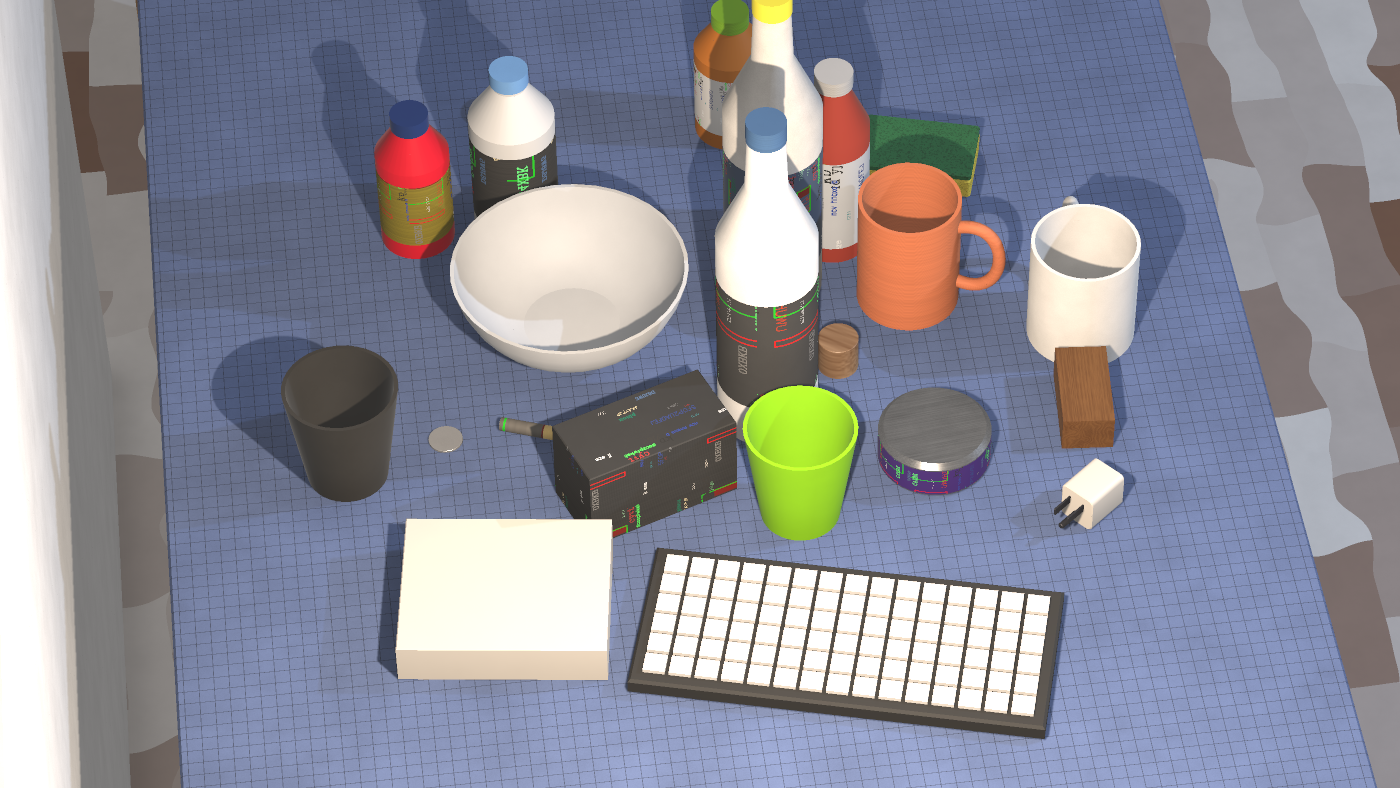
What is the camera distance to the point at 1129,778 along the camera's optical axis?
331.1 cm

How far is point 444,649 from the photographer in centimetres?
335.6

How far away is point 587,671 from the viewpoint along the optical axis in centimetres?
337.1

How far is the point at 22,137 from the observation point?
3.53m

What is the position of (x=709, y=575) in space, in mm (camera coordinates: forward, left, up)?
(3423, -7, -133)

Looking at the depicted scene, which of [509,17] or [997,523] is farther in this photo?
[509,17]

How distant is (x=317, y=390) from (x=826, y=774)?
497 millimetres

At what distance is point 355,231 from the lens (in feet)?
12.12

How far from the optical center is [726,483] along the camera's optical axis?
3492 mm

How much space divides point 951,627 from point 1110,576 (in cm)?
13.6

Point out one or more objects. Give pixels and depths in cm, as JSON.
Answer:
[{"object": "can", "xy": [934, 441], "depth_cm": 348.6}]

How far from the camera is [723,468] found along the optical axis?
3478 millimetres

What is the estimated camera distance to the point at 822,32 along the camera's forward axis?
151.40 inches

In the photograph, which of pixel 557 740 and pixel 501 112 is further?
pixel 501 112

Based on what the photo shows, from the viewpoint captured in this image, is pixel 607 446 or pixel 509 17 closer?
pixel 607 446

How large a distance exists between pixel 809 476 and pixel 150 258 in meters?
1.33

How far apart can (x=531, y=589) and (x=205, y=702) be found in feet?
0.81

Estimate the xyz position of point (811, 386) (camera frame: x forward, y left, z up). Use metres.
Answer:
(3.449, -0.082, 0.006)
